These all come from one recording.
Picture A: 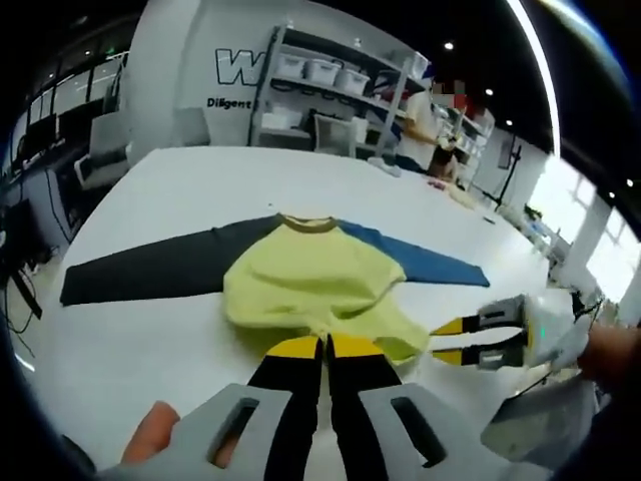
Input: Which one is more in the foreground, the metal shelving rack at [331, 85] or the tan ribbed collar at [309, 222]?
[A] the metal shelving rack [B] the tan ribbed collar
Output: B
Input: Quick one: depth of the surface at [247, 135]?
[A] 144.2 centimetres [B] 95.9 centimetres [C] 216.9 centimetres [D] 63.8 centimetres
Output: C
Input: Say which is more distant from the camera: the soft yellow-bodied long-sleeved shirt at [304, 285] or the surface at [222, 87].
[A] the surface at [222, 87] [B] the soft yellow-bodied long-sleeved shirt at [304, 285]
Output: A
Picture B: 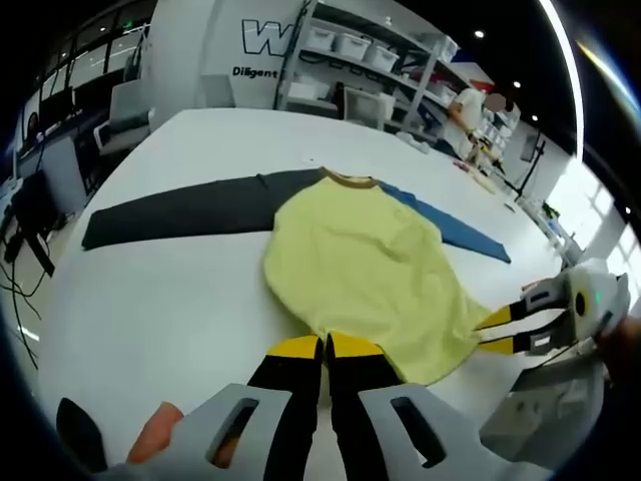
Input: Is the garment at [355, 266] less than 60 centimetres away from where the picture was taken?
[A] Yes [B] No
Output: A
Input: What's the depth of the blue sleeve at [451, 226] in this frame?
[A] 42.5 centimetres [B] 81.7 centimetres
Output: A
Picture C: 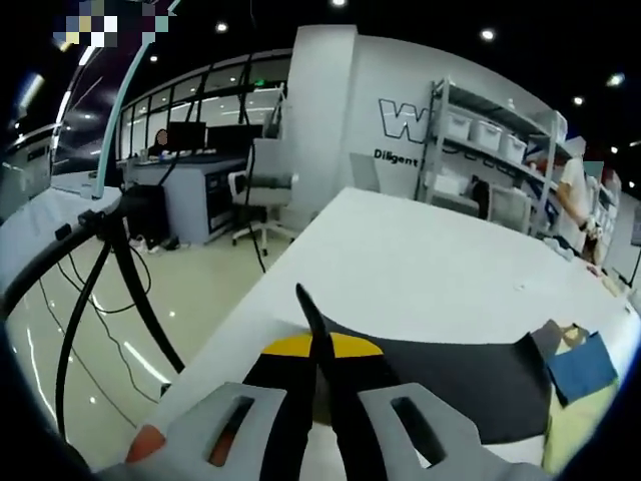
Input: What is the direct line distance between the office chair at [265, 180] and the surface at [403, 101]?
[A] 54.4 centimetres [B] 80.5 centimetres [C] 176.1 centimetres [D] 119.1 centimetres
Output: C
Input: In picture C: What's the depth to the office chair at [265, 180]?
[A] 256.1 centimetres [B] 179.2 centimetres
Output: B
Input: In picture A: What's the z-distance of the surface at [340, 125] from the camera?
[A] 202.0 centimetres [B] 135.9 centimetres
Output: B
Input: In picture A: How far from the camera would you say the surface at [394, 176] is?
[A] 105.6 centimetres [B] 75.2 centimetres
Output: A
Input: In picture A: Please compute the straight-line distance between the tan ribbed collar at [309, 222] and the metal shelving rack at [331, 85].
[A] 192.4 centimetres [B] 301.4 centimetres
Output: A
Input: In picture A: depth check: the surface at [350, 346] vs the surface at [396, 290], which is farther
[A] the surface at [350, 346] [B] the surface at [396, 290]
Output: B
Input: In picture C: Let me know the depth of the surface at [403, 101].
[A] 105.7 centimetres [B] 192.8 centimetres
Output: B
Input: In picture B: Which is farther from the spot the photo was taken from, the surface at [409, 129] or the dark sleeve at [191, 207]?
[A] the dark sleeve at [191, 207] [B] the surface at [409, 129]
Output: B
